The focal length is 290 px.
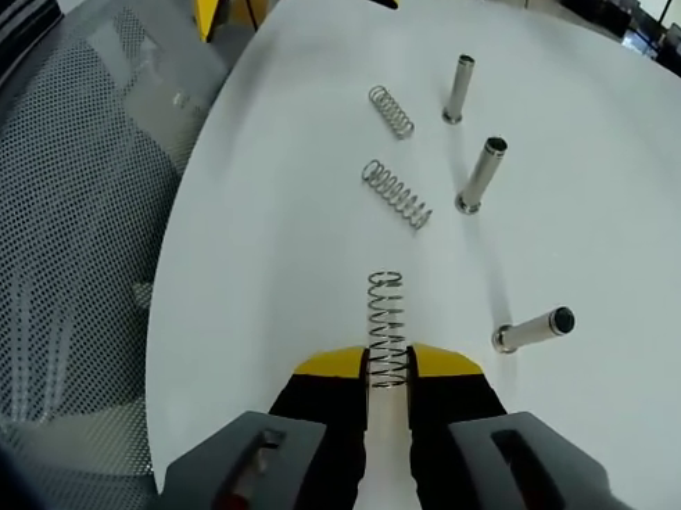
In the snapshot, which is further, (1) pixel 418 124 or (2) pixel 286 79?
(2) pixel 286 79

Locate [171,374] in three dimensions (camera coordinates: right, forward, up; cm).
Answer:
(-10.4, 14.6, -7.5)

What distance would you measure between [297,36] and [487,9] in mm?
339

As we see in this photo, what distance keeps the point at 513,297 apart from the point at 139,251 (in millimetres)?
261

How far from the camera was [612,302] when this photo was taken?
0.442ft

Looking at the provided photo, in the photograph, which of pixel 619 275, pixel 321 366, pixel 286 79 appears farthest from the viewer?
pixel 286 79

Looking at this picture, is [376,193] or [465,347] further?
[376,193]

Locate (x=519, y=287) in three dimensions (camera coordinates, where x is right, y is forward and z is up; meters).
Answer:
(0.104, 0.150, -0.022)

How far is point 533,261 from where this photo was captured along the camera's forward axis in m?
0.15

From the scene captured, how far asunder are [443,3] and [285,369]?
53.0cm

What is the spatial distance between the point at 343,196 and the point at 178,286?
12.3 centimetres

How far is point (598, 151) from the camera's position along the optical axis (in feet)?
0.61

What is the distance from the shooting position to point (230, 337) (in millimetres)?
154

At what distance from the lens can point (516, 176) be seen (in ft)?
0.59

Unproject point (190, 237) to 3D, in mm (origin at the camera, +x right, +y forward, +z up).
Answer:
(-102, 181, 9)

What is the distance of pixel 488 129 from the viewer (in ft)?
0.66

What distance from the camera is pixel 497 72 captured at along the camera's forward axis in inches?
9.20

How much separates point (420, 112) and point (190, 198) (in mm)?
192

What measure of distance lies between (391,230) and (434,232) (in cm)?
2.6

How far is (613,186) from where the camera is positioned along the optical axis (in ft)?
0.56

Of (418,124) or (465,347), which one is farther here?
(418,124)

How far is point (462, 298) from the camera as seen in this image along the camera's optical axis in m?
0.15

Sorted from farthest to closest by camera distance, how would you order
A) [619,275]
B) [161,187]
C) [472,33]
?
[472,33] > [161,187] > [619,275]
